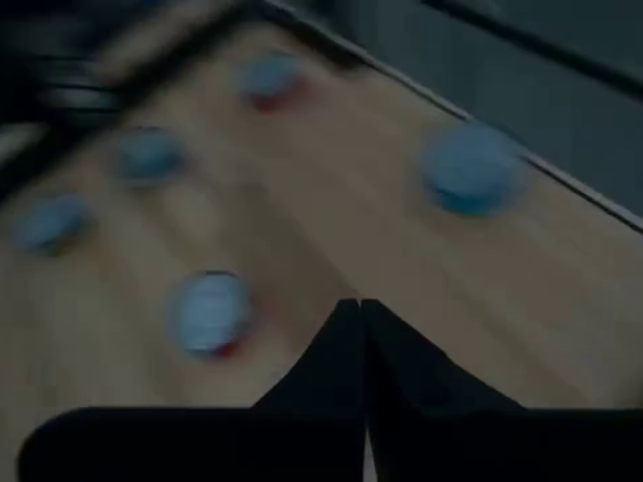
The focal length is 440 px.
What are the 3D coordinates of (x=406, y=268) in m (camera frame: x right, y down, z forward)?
(0.073, 0.024, 0.378)

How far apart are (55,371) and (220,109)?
0.396 meters

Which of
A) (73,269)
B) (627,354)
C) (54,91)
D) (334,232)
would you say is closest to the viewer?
(627,354)

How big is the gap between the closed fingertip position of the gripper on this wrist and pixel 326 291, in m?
0.329

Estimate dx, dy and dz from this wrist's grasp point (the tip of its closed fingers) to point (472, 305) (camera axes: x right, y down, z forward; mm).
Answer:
(110, 32, 237)

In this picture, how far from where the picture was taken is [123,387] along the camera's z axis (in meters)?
0.440

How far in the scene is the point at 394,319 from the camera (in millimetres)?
92

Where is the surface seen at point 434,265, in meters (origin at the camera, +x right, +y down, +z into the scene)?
(0.096, 0.021, 0.372)

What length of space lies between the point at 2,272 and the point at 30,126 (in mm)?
253

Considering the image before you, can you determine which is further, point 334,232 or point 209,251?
point 209,251

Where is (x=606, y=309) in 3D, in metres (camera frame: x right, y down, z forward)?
(0.209, 0.051, 0.320)

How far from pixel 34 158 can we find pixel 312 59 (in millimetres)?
452

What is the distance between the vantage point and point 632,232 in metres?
0.346

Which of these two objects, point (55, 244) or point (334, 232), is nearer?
point (334, 232)

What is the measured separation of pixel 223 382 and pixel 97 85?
56.0 cm

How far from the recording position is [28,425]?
0.446m

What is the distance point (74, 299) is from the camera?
518 mm

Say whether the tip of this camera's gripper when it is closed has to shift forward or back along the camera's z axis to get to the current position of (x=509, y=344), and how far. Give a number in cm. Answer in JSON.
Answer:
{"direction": "forward", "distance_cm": 21.4}

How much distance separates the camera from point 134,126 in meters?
0.662

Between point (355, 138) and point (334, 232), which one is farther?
point (355, 138)

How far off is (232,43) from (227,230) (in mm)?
366

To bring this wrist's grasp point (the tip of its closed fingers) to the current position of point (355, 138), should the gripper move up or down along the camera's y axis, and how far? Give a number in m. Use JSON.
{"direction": "up", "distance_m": 0.130}

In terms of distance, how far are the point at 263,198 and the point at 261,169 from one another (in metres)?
0.046

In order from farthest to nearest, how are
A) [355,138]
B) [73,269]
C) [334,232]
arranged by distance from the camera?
[73,269] → [355,138] → [334,232]

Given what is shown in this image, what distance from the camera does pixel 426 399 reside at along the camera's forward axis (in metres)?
0.060

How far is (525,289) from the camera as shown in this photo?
1.119ft

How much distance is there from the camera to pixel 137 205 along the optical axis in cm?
57.2
